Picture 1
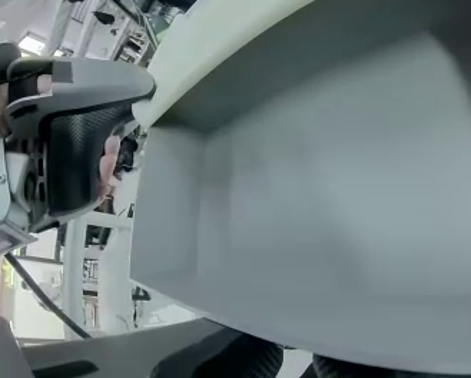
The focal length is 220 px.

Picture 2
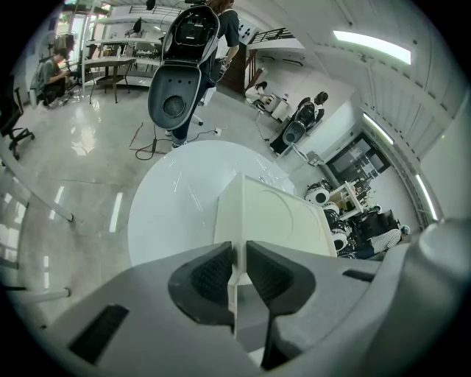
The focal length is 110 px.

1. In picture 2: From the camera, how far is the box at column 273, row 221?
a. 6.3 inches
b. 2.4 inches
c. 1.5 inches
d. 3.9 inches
a. 6.3 inches
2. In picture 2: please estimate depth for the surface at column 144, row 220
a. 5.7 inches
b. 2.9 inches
a. 5.7 inches
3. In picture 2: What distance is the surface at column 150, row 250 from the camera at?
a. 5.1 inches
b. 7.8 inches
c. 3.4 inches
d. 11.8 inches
a. 5.1 inches
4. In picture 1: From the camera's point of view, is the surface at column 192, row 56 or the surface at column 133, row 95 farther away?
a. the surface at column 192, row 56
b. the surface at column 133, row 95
b. the surface at column 133, row 95
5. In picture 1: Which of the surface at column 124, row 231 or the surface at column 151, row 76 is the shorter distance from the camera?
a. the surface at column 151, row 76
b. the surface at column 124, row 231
a. the surface at column 151, row 76
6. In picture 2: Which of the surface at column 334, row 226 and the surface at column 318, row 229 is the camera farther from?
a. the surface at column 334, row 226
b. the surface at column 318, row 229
a. the surface at column 334, row 226
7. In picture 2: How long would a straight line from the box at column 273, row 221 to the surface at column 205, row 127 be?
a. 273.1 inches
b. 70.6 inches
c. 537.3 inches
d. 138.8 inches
b. 70.6 inches
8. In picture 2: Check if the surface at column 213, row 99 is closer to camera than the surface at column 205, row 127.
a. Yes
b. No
b. No
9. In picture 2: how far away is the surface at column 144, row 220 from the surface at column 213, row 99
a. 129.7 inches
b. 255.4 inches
a. 129.7 inches
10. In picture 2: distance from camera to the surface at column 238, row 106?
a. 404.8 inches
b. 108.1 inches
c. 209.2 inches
b. 108.1 inches
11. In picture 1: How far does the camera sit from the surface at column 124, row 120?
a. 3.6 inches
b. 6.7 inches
b. 6.7 inches
